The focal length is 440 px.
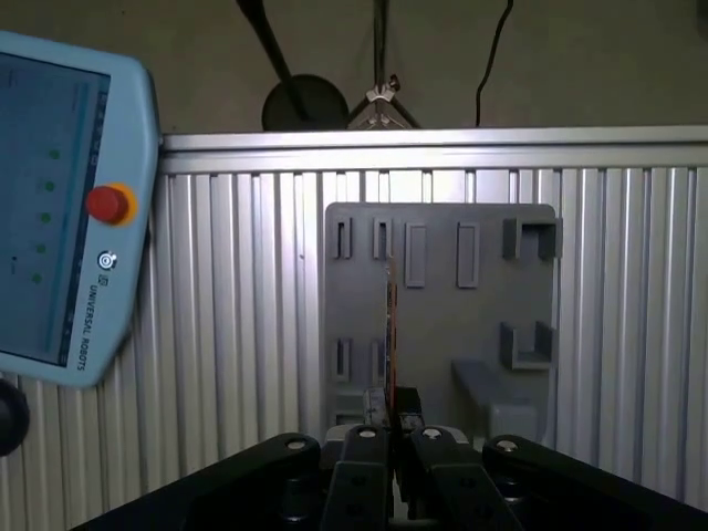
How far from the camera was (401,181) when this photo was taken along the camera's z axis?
40.1 cm

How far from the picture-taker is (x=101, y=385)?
1.398ft

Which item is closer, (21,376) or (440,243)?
(440,243)

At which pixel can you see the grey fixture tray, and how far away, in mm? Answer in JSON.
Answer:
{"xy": [465, 321], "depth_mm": 399}

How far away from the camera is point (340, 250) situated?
0.39 metres

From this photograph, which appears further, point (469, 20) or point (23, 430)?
point (469, 20)

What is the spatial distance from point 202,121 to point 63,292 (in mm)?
1009

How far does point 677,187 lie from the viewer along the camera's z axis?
0.39 meters

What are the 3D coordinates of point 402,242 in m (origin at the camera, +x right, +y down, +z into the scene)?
(0.042, -0.024, 0.392)

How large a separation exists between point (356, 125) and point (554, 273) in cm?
70.8

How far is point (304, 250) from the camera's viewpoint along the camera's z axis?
40.9 centimetres

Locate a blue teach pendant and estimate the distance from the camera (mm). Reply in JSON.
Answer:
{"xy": [55, 221], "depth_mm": 381}

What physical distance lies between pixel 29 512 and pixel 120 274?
10.97 inches

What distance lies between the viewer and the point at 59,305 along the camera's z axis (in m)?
0.39

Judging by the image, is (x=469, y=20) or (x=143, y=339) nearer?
(x=143, y=339)

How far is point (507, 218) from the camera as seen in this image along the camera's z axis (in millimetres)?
390

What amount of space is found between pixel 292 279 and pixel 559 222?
0.24 meters

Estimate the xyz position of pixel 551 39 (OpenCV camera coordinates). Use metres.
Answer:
(0.552, -0.647, 1.213)

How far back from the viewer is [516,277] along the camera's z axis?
0.40 m
